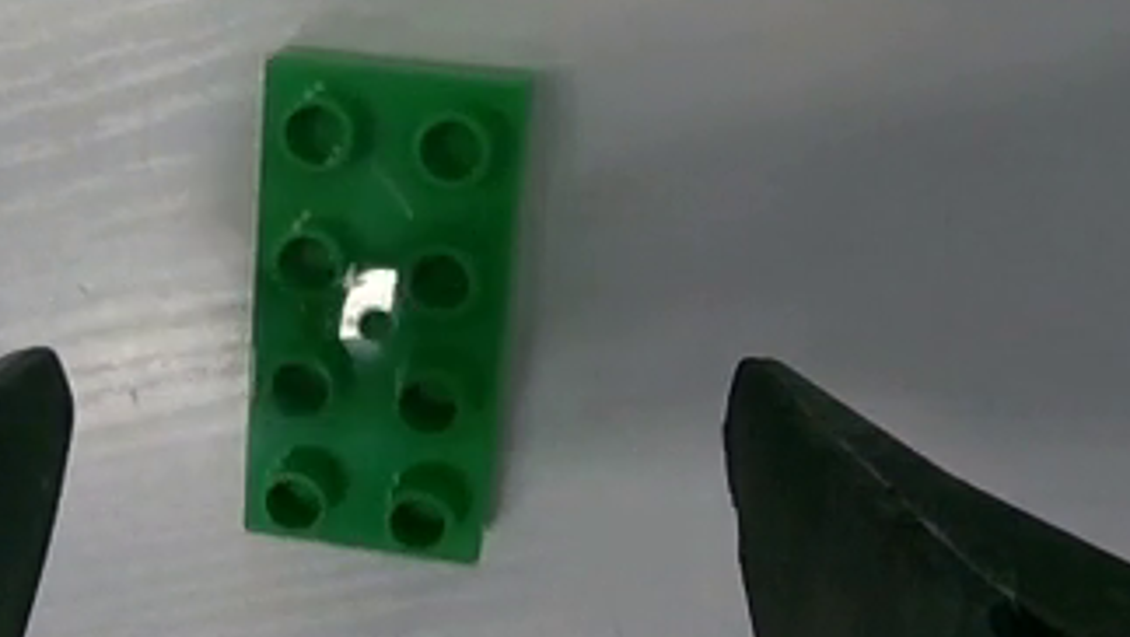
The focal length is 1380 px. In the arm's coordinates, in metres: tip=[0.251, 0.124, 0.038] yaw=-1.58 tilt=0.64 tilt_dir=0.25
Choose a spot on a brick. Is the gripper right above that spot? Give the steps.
Brick: pixel (393, 306)
Where the gripper would land: (427, 333)
Gap right in the image ≈ -0.004 m
Gap up in the image ≈ 0.003 m
Image right, in the arm's axes = (cos(yaw), sin(yaw)) = (cos(-1.58), sin(-1.58)) = (-0.009, -1.000)
Image up, in the arm's axes = (-sin(yaw), cos(yaw)) = (1.000, -0.009)
Move = gap right × image right + gap up × image up = -0.004 × (-0.009, -1.000) + 0.003 × (1.000, -0.009) = (0.003, 0.004) m
Goal = tip + move = (0.251, 0.124) + (0.003, 0.004) = (0.254, 0.128) m
Distance to move = √(0.003² + 0.004²) = 0.005 m
Lined up (within 0.02 m)? 0.005 < 0.02, so yes
